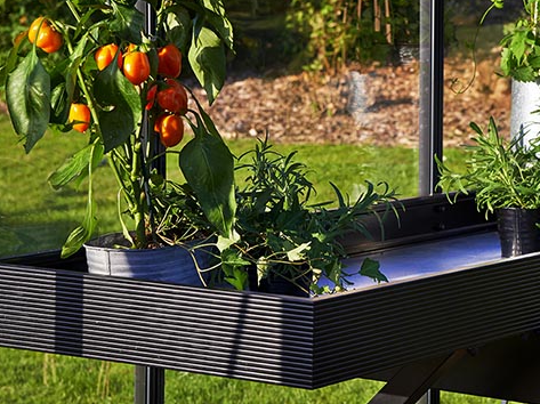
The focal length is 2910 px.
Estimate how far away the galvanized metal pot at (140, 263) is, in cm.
382.0
